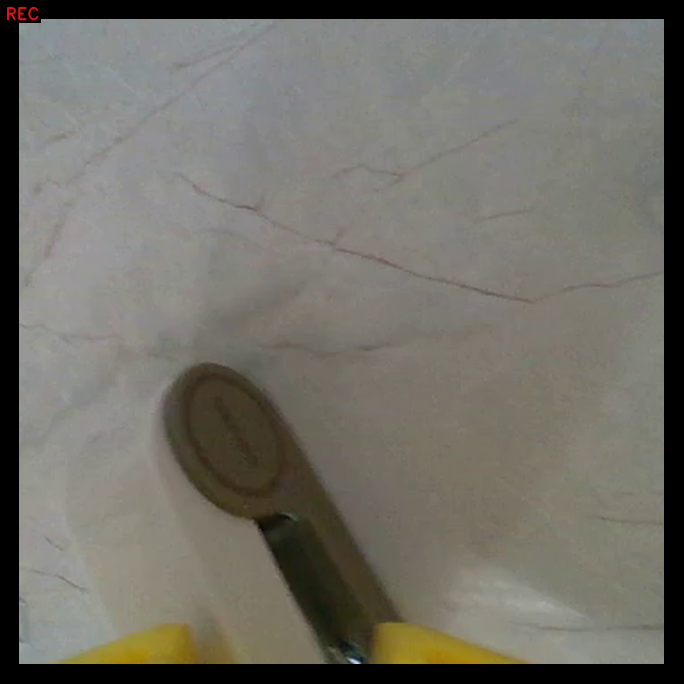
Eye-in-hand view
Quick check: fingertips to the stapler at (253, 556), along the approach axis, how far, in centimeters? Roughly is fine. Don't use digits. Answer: one centimetre
